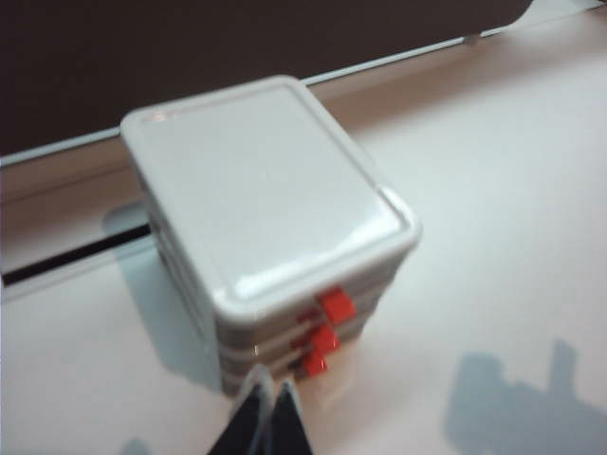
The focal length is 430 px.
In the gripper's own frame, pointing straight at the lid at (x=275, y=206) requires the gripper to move down.
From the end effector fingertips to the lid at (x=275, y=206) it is 16.1 centimetres.
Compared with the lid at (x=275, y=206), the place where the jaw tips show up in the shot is lower.
